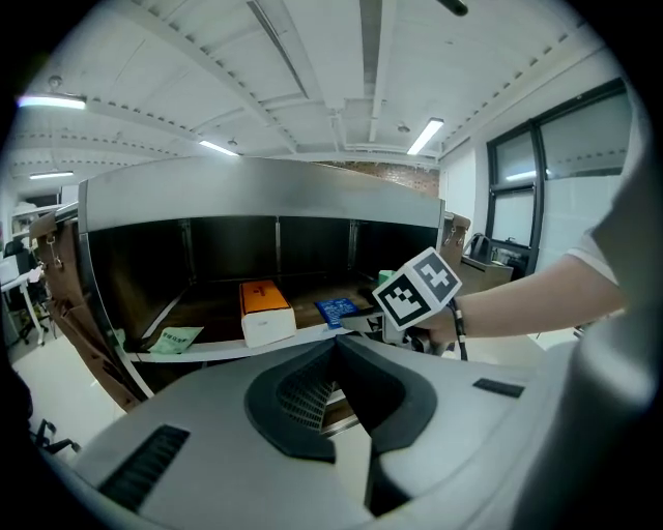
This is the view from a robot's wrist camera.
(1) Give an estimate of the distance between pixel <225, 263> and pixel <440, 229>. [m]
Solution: Around 0.750 m.
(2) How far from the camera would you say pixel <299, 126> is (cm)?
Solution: The depth is 244.9 cm.
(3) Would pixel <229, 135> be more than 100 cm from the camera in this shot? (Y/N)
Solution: Y
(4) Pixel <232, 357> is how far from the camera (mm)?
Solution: 240 mm or so.
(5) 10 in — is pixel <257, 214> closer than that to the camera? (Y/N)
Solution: Y
